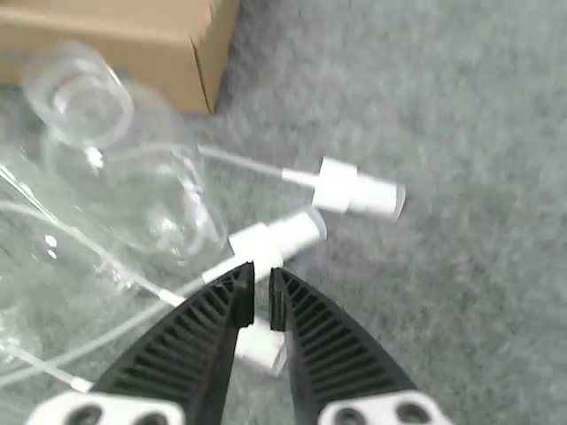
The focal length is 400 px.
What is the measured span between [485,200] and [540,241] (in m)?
0.033

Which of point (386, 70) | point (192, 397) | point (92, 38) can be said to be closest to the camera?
point (192, 397)

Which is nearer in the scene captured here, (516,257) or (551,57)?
(516,257)

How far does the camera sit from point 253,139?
0.223 meters

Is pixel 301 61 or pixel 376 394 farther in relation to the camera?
pixel 301 61

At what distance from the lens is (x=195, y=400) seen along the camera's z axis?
0.080 m

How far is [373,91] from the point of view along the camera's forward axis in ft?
0.770

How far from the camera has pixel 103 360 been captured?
0.587ft

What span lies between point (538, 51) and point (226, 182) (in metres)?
0.207

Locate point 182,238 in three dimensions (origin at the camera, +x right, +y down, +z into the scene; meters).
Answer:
(-0.056, 0.013, 0.202)

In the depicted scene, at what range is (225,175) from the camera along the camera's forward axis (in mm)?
215

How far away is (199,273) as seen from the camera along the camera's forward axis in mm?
195

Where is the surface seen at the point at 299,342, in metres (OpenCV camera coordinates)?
(0.002, 0.031, 0.096)

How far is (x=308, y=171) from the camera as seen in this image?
8.53 inches

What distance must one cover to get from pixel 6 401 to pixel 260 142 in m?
0.169

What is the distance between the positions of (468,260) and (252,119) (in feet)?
0.451

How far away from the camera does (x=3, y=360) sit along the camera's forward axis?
0.582 ft

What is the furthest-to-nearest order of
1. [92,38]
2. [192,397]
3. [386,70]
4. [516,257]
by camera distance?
[386,70] → [516,257] → [92,38] → [192,397]

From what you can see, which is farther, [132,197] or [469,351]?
[132,197]

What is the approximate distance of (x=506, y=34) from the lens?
250 millimetres

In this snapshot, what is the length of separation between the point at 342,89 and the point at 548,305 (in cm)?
15.6

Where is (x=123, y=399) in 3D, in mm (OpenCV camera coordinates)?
(-32, 35, 75)

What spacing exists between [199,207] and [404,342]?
120 mm
